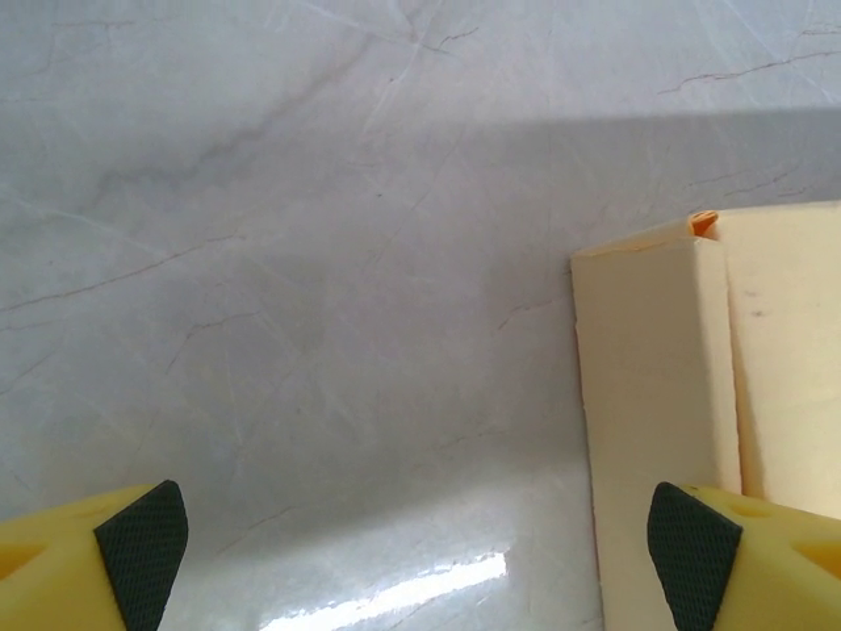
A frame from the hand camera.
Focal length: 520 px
Tell me which way, left or right, the TCP should go for the box located at column 710, row 381. -> Right
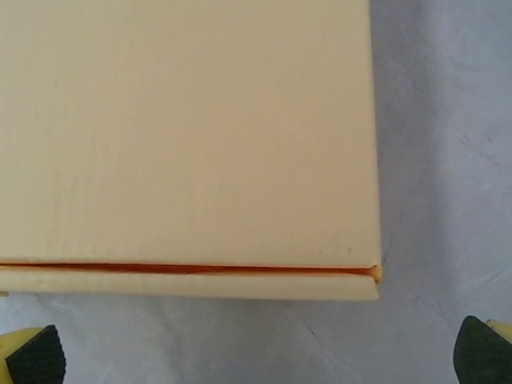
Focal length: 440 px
Tell me which way, left or right, the TCP should go for the box located at column 170, row 97. -> Left
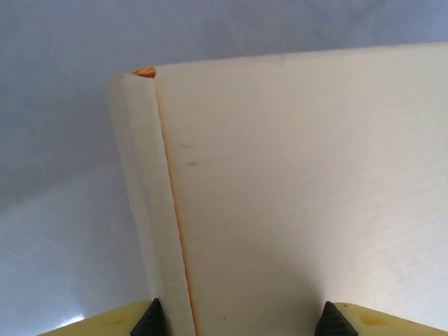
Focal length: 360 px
Tell me which way, left or right, the TCP should go for the box located at column 319, row 177. -> Right
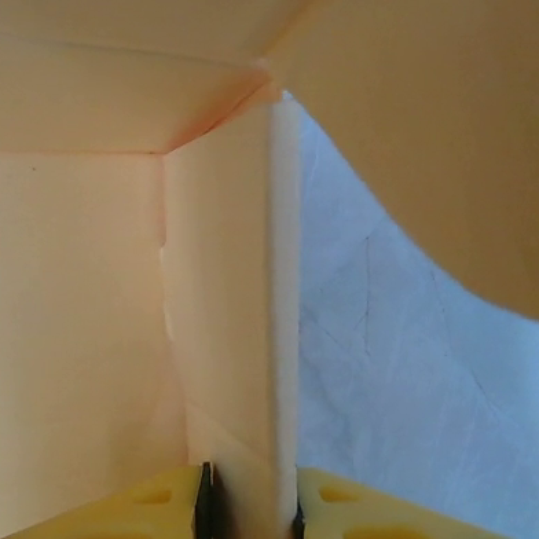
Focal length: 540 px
Tell me which way, left or right, the TCP should go for the paper box located at column 10, row 347. -> Left
